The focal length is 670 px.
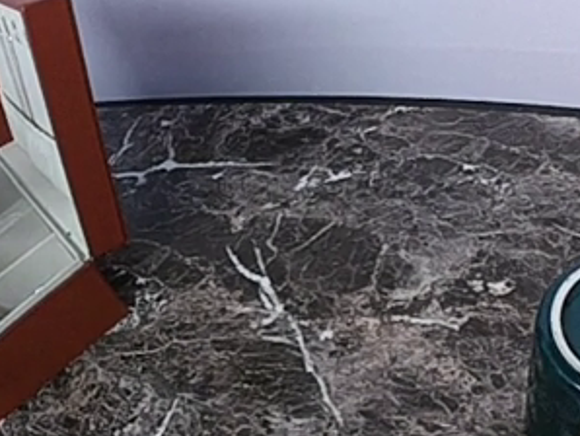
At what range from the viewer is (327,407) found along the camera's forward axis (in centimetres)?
36.4

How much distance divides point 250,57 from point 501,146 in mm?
251

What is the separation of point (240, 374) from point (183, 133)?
10.85 inches

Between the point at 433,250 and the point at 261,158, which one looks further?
the point at 261,158

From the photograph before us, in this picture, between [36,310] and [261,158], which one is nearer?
[36,310]

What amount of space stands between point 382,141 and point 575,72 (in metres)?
0.164

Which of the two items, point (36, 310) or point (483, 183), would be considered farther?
point (483, 183)

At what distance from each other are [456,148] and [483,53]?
0.091 metres

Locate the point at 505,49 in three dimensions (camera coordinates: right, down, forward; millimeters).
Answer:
(168, -135, 499)

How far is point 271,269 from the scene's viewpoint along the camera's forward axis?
17.78 inches

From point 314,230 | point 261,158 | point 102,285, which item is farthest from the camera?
point 261,158

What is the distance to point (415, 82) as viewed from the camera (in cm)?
55.7

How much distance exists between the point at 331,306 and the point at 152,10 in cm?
35.4

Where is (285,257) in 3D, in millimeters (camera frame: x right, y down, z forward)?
(-3, 27, 455)

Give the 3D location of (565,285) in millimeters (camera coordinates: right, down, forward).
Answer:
(121, 27, 275)

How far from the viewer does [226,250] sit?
47.8cm

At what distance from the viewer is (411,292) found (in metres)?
0.404

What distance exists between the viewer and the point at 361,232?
45.2 cm

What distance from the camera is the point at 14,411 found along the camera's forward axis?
427mm

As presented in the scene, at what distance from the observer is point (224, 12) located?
0.580 m

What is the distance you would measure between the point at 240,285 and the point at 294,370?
85 mm

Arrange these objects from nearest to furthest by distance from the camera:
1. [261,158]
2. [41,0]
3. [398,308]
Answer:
[41,0] < [398,308] < [261,158]

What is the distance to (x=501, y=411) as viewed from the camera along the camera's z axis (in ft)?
1.088
